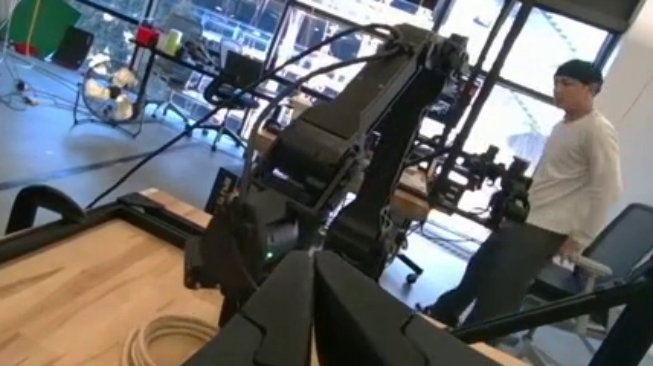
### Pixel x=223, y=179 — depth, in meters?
2.77 m

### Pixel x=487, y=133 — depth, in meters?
4.69 m

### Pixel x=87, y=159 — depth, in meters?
3.40 m

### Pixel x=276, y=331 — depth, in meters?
0.07 m

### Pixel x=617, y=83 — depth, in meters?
4.37 m

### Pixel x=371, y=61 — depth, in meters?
0.54 m

